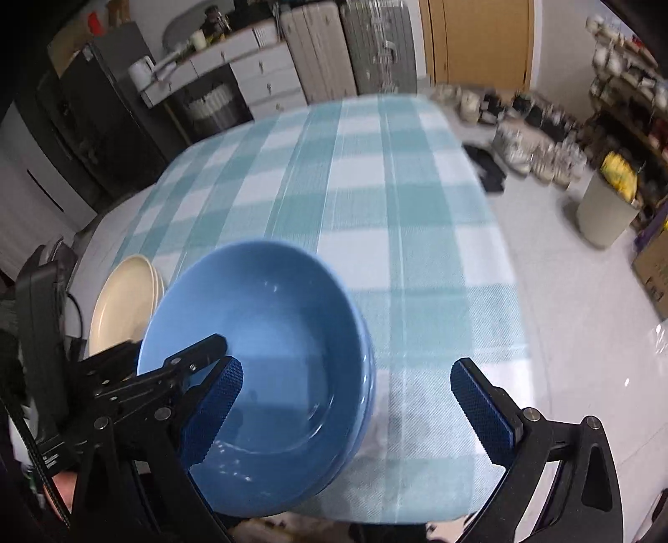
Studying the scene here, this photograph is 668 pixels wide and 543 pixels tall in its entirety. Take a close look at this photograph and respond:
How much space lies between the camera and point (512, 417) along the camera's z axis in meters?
0.06

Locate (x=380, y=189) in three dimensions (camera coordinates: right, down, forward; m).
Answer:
(0.044, -0.126, 0.304)

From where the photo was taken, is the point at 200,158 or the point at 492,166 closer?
the point at 200,158

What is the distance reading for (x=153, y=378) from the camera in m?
0.11

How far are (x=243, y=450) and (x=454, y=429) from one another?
170 mm

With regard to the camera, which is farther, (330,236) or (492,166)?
(492,166)

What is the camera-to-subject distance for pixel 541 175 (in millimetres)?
787

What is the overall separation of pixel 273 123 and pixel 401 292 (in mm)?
499

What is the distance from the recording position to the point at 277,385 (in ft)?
0.62

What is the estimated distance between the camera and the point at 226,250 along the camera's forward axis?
164 mm

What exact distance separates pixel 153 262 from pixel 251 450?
1.139 feet

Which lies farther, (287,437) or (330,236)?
(330,236)

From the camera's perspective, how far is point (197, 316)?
0.18 m

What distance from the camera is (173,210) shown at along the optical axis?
0.40m

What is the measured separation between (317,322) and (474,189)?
0.26 metres

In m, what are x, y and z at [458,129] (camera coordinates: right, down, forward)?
(0.598, -0.846, 1.073)

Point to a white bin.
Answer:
[605,209]

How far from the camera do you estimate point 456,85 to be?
4.593ft
